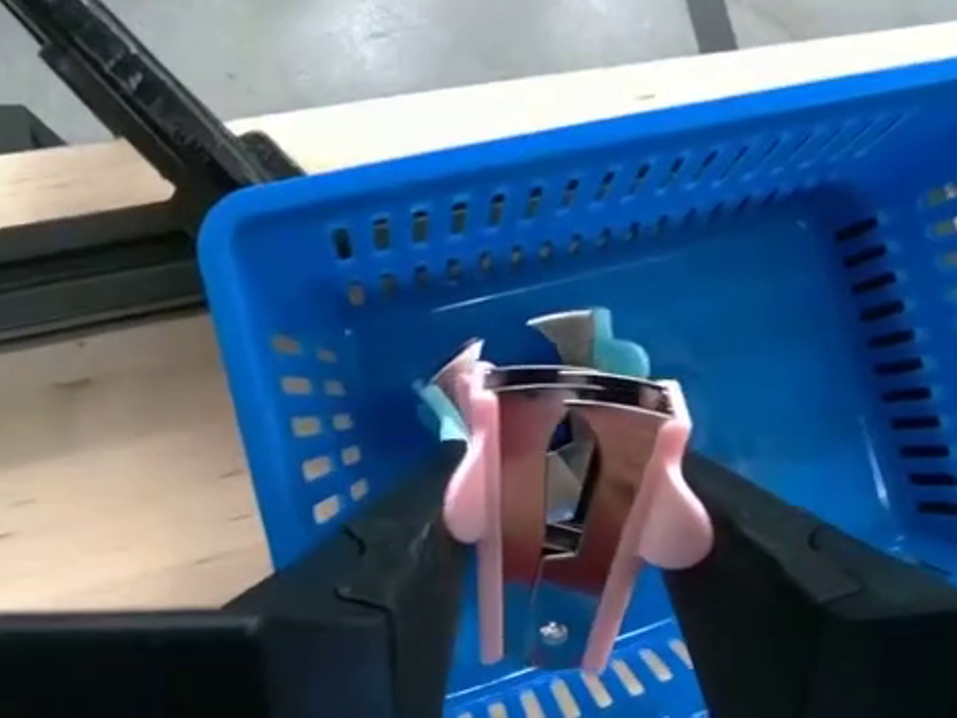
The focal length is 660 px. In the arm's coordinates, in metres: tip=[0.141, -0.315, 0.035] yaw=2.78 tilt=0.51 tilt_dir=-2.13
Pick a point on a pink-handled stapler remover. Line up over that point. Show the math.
Pink-handled stapler remover: pixel (564, 484)
Going straight down, the gripper lands at: (566, 463)
Error right in the image ≈ -0.002 m
Error up in the image ≈ -0.003 m
Image right, in the arm's axes = (cos(yaw), sin(yaw)) = (cos(2.78), sin(2.78)) = (-0.935, 0.354)
Image up, in the arm's axes = (-sin(yaw), cos(yaw)) = (-0.354, -0.935)
Move = error right · image right + error up · image up = -0.002 · (-0.935, 0.354) + (-0.003) · (-0.354, -0.935) = (0.003, 0.002) m
Target = tip + move = (0.141, -0.315) + (0.003, 0.002) = (0.144, -0.313) m
Distance to move = √(0.003² + 0.002²) = 0.004 m
Lined up before the move (within 0.02 m)? 0.004 < 0.02, so yes
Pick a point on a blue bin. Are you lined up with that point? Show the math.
Blue bin: pixel (860, 351)
Going straight down, the gripper lands at: (566, 463)
Error right in the image ≈ 0.086 m
Error up in the image ≈ 0.027 m
Image right, in the arm's axes = (cos(yaw), sin(yaw)) = (cos(2.78), sin(2.78)) = (-0.935, 0.354)
Image up, in the arm's axes = (-sin(yaw), cos(yaw)) = (-0.354, -0.935)
Move = error right · image right + error up · image up = 0.086 · (-0.935, 0.354) + 0.027 · (-0.354, -0.935) = (-0.090, 0.005) m
Target = tip + move = (0.141, -0.315) + (-0.090, 0.005) = (0.051, -0.310) m
Distance to move = √((-0.090)² + 0.005²) = 0.090 m
Lined up (within 0.02 m)? 0.090 ≥ 0.02, so no
